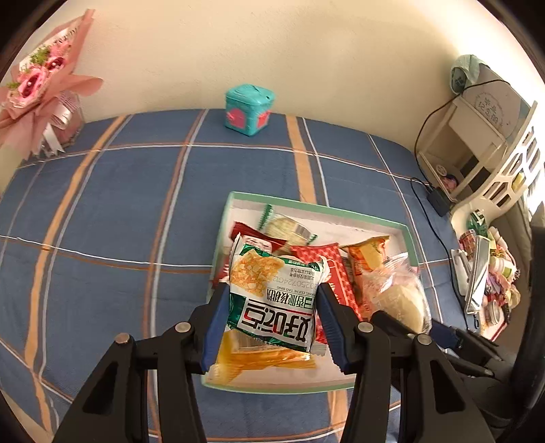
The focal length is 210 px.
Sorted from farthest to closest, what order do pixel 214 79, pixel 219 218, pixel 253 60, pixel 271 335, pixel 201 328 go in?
pixel 214 79 → pixel 253 60 → pixel 219 218 → pixel 271 335 → pixel 201 328

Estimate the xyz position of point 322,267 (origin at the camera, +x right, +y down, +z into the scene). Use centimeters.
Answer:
(3.0, 1.9, 12.0)

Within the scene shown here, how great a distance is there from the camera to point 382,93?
0.420 meters

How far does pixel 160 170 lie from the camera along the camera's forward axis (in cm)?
29.7

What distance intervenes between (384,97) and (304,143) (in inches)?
12.42

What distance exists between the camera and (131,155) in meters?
0.304

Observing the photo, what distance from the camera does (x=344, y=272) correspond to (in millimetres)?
227

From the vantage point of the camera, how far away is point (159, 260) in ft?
0.759

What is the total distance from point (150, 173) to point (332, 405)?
417 millimetres

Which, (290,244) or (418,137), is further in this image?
(418,137)

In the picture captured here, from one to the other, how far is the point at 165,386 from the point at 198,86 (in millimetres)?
555

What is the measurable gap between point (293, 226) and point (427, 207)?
0.378 meters

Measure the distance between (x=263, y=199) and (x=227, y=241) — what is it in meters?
0.074

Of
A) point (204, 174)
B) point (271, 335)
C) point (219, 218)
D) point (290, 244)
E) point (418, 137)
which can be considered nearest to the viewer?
point (271, 335)

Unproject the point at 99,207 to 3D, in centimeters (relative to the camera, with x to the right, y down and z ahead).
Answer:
(-26.9, -4.2, 24.4)

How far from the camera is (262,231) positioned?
26.1 cm

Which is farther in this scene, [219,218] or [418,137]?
[418,137]

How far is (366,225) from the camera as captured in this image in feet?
1.012

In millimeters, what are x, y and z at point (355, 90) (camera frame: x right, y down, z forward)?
(219, -377, 423)

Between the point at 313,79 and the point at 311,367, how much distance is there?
566mm

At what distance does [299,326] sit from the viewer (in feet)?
0.350

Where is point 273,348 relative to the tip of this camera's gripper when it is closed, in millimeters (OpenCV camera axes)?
(1, 65, 34)

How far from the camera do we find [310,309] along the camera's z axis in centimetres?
11.0

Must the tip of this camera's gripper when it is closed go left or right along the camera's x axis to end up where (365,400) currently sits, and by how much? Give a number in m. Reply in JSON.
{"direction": "right", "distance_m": 0.027}

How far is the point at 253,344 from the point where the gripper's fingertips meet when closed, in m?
0.070

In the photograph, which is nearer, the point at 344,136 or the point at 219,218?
the point at 219,218

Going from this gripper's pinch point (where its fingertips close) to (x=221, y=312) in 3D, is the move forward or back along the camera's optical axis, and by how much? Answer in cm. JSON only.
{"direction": "back", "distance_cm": 3.8}
